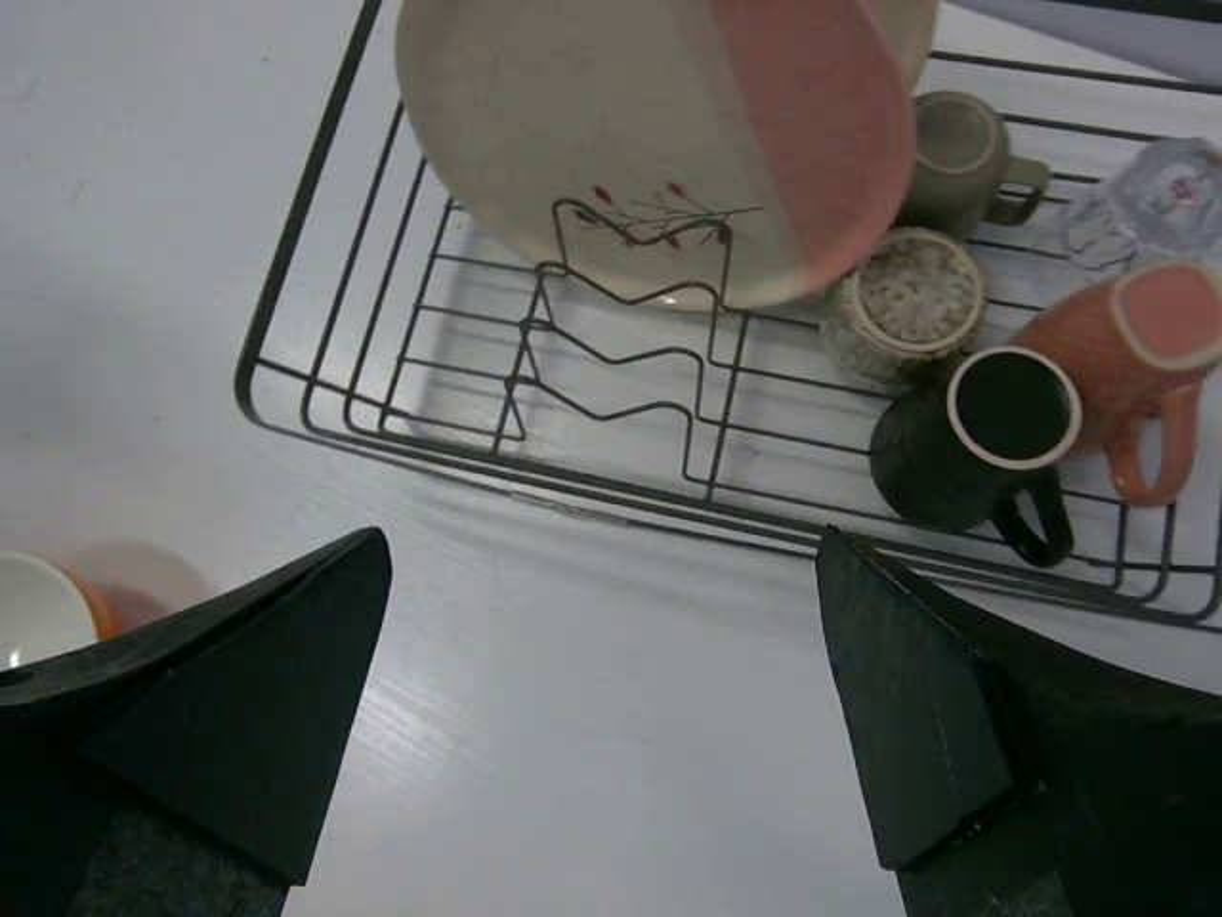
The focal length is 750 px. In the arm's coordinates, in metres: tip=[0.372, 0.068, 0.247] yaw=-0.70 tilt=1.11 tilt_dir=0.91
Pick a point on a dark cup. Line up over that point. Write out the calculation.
Dark cup: at (978, 438)
Where the gripper would land: (656, 601)
Error right in the picture ≈ 0.125 m
Error up in the picture ≈ 0.055 m
Picture right, in the arm's axes = (cos(yaw), sin(yaw)) = (cos(-0.70), sin(-0.70)) = (0.765, -0.644)
Picture up, in the arm's axes = (-sin(yaw), cos(yaw)) = (0.644, 0.765)
Move = error right * picture right + error up * picture up = 0.125 * (0.765, -0.644) + 0.055 * (0.644, 0.765) = (0.131, -0.038) m
Goal = tip + move = (0.372, 0.068) + (0.131, -0.038) = (0.503, 0.030) m
Length of the move = sqrt(0.131^2 + (-0.038)^2) = 0.136 m
Lined up before the move (within 0.02 m)? 0.136 >= 0.02, so no
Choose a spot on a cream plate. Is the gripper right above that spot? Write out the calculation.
Cream plate: at (663, 113)
Where the gripper would land: (656, 601)
Error right in the picture ≈ 0.010 m
Error up in the picture ≈ 0.179 m
Picture right, in the arm's axes = (cos(yaw), sin(yaw)) = (cos(-0.70), sin(-0.70)) = (0.765, -0.644)
Picture up, in the arm's axes = (-sin(yaw), cos(yaw)) = (0.644, 0.765)
Move = error right * picture right + error up * picture up = 0.010 * (0.765, -0.644) + 0.179 * (0.644, 0.765) = (0.123, 0.130) m
Goal = tip + move = (0.372, 0.068) + (0.123, 0.130) = (0.495, 0.198) m
Length of the move = sqrt(0.123^2 + 0.130^2) = 0.179 m
Lined up (within 0.02 m)? 0.179 >= 0.02, so no
